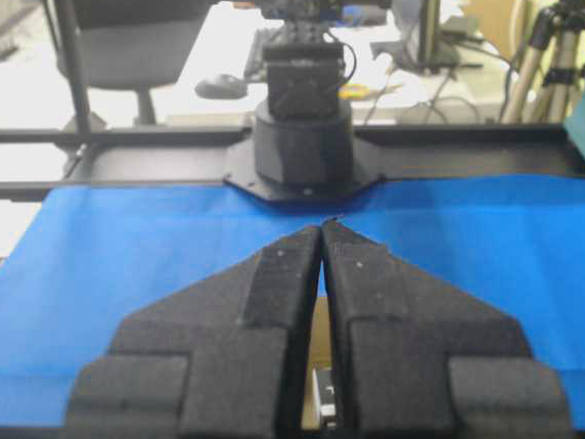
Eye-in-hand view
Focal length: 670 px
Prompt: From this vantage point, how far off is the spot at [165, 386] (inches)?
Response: 3.1 inches

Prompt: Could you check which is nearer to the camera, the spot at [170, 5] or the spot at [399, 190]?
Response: The spot at [399, 190]

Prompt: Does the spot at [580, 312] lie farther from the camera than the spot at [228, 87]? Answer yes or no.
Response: No

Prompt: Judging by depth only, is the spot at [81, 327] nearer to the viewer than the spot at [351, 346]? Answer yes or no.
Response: No

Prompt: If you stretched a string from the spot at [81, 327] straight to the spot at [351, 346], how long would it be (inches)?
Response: 22.0 inches

